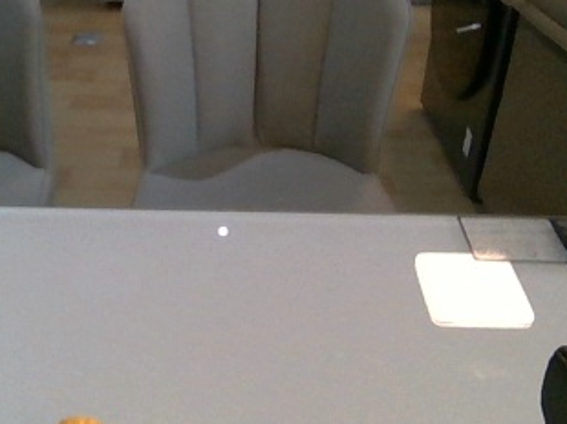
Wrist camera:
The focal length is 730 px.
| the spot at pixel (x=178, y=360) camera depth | 57 centimeters |
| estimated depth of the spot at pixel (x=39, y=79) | 120 centimeters |
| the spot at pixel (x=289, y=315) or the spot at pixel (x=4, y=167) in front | The spot at pixel (x=289, y=315) |
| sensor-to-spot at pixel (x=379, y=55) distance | 117 centimeters |
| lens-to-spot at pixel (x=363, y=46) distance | 118 centimeters |
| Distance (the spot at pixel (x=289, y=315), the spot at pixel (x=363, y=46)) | 66 centimeters |
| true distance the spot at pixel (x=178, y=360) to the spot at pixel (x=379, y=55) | 74 centimeters |
